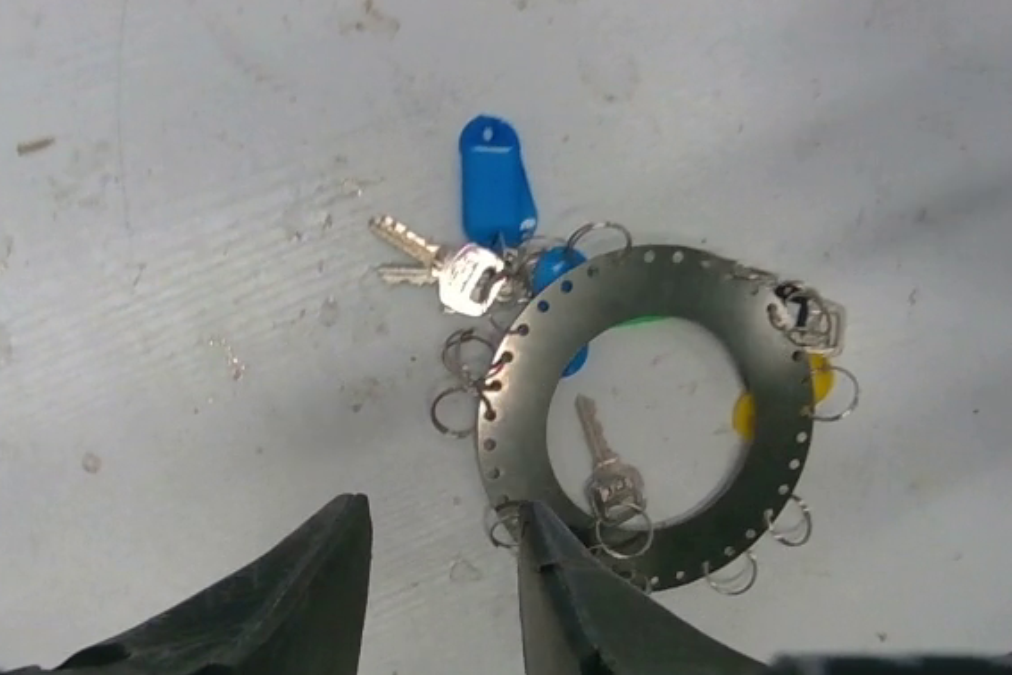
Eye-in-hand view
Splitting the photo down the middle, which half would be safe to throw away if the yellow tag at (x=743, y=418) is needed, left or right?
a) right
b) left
b) left
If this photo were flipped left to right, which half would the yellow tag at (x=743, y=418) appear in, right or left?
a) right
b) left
b) left
